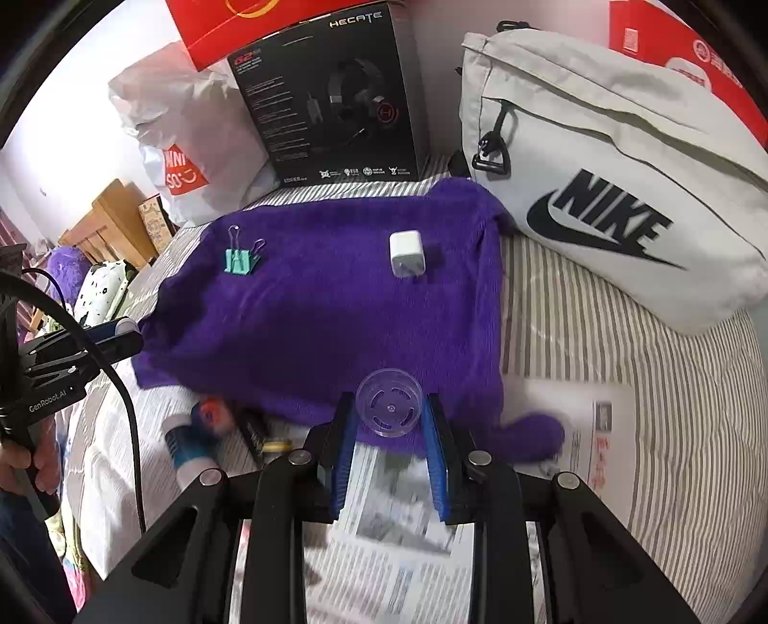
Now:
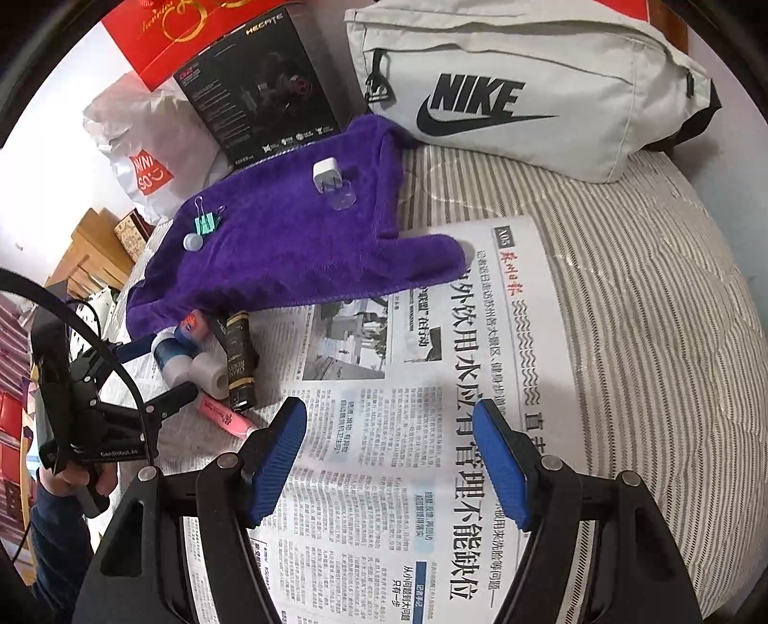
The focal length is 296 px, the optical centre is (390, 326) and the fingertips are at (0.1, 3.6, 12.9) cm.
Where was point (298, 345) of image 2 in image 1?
[352, 493]
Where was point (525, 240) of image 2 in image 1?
[621, 426]
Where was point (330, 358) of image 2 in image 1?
[392, 521]
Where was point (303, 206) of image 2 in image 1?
[368, 282]
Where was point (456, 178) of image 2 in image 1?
[559, 303]
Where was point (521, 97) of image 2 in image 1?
[662, 237]
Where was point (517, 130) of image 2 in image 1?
[640, 267]
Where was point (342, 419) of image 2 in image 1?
[397, 585]
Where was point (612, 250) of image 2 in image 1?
[691, 447]
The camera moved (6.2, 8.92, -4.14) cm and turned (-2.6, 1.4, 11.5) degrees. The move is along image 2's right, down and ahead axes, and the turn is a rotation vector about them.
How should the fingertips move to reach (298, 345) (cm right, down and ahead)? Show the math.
Match in image 1: (352, 493)
Lens distortion: too large to triangulate
Depth ~ 21.4 cm
Right of the camera ~ -6.9 cm
Down from the camera ~ 1.4 cm
Offset = (right, down, depth) - fingertips = (-6.9, 1.4, 21.4) - (0.1, 3.6, 12.9) = (-7.0, -2.2, 8.5) cm
Between the fingers? no
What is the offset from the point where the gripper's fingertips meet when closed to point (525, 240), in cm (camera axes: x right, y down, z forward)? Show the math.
Match in image 1: (621, 426)
Lens distortion: too large to triangulate
Depth ~ 19.1 cm
Right of the camera ~ 9.7 cm
Down from the camera ~ -6.2 cm
Offset = (right, down, depth) - fingertips = (9.7, -6.2, 19.1) - (0.1, 3.6, 12.9) = (9.6, -9.8, 6.2) cm
Between the fingers? no
